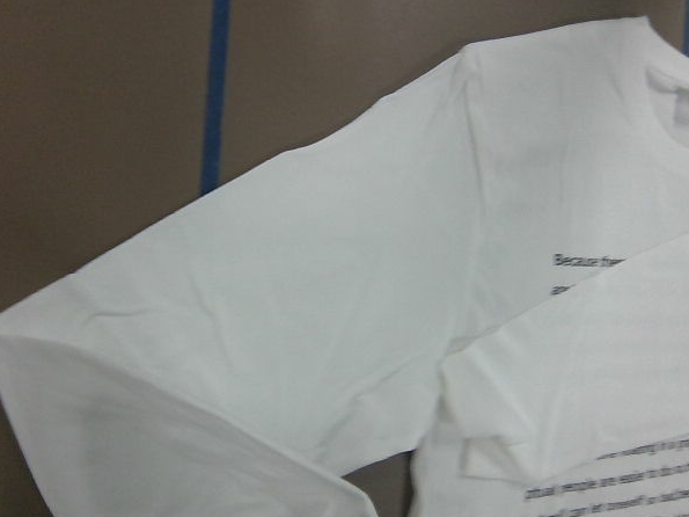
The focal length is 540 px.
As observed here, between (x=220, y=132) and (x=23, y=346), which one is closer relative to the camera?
(x=23, y=346)

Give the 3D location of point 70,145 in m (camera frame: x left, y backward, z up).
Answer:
(0.140, -0.274, 0.058)

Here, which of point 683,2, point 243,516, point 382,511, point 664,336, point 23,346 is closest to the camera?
point 23,346

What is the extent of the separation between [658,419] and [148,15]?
42.7cm

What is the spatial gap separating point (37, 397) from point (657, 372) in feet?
1.32

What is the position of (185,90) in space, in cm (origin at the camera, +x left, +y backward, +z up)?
(8.7, -29.5, 9.2)

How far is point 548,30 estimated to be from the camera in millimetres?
377

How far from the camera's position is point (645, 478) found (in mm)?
386

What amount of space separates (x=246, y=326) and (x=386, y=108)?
15.8 centimetres

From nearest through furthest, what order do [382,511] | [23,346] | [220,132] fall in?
1. [23,346]
2. [220,132]
3. [382,511]

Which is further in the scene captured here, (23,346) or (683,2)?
(683,2)

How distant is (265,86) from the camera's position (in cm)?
31.1

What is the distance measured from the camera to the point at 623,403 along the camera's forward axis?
38.2 centimetres

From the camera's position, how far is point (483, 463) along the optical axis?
0.34 meters

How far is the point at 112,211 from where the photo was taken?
0.918 feet

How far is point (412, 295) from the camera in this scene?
33.8 centimetres

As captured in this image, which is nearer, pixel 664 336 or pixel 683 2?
pixel 664 336

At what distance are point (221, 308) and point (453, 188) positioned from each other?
16.4 centimetres

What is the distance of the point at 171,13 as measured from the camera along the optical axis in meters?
0.29

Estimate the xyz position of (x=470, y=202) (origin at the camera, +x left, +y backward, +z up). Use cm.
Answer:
(-8.2, -35.2, 3.6)

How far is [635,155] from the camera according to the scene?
40.1cm

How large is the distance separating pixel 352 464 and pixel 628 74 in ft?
1.11

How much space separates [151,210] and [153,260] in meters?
0.03
